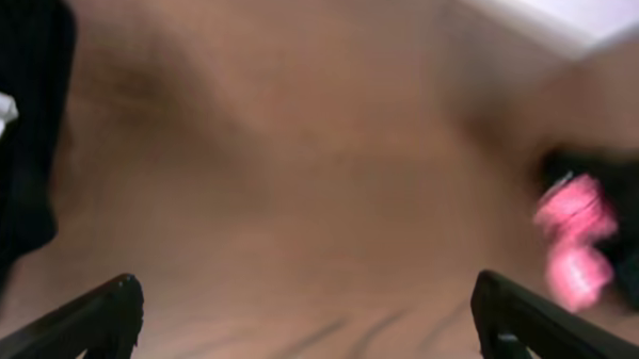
What's the straight-line gap from fingertip to the black garment @ <14, 18>? Answer in a sentence.
The gap between the jaw tips and the black garment @ <14, 18> is about 0.250m.
